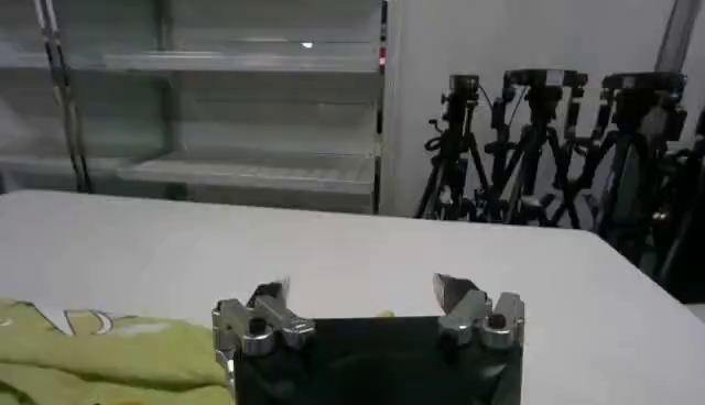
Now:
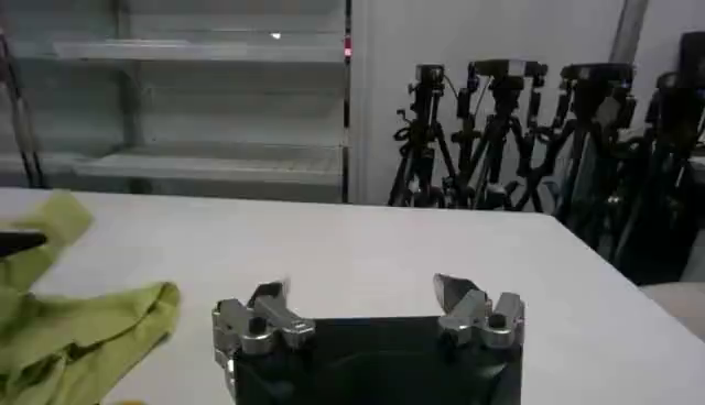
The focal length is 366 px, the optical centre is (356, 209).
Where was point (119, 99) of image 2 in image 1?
[160, 107]
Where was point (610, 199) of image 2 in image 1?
[656, 215]
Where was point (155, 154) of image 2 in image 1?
[192, 160]
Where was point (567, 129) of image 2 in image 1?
[608, 140]
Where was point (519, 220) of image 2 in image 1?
[559, 236]
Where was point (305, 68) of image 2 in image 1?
[338, 78]
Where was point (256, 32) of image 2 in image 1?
[291, 42]
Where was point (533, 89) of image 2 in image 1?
[572, 99]
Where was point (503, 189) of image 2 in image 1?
[539, 202]
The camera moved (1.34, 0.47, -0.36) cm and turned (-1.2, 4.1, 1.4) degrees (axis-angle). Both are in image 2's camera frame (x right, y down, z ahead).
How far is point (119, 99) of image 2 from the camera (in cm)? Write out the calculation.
In image 1: (160, 107)
Lens distortion: small
Corrected for the turn = (160, 107) rotated by (1.2, -4.1, -1.4) degrees = (121, 99)
Parallax in x = 121 - 119 = 2 px, too small to triangulate
Depth by eye ~ 144.1 cm
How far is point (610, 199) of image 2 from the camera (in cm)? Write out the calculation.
In image 1: (656, 215)
Lens distortion: small
Corrected for the turn = (656, 215) rotated by (1.2, -4.1, -1.4) degrees = (615, 201)
Parallax in x = 615 - 610 = 5 px, too small to triangulate
Depth by eye ~ 109.1 cm
